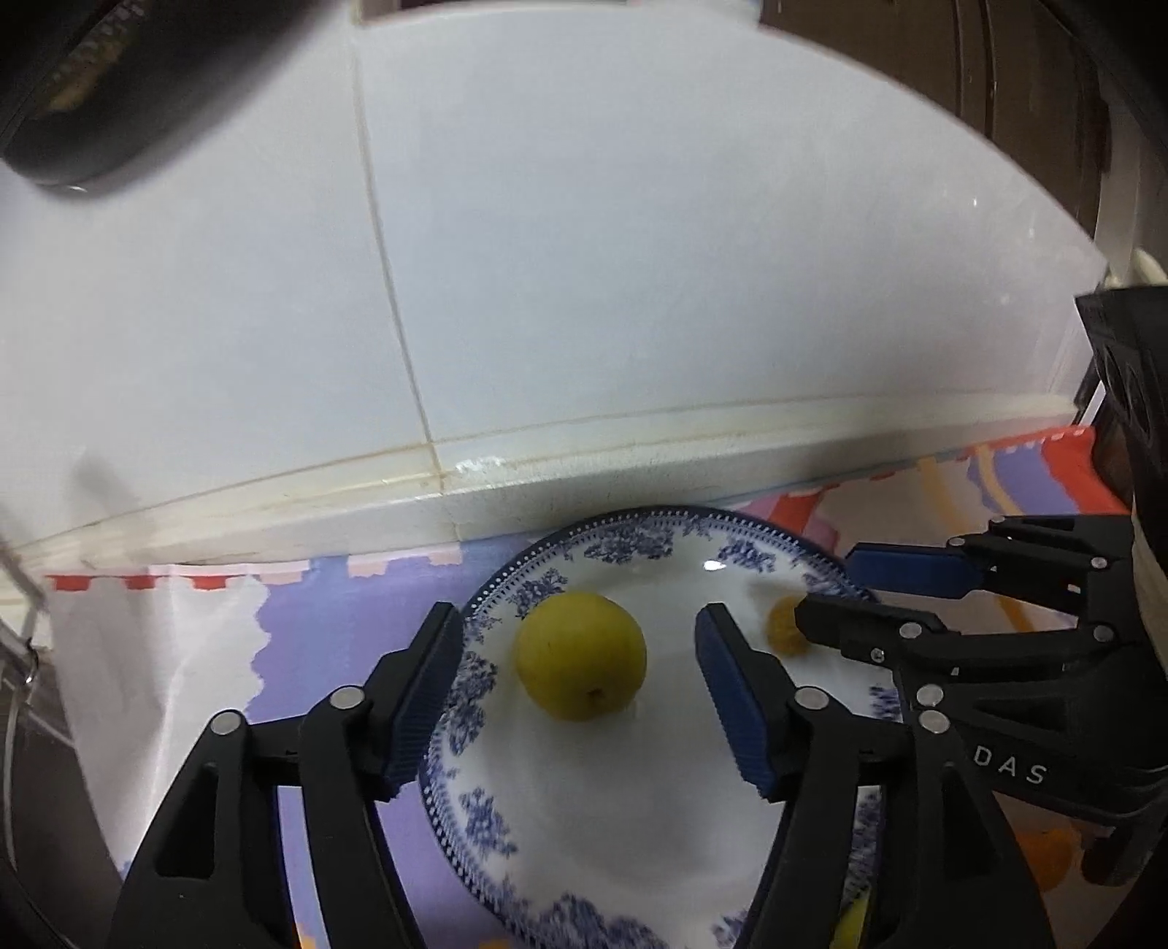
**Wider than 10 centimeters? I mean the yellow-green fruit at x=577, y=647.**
nope

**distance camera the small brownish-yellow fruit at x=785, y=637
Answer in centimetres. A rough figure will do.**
18

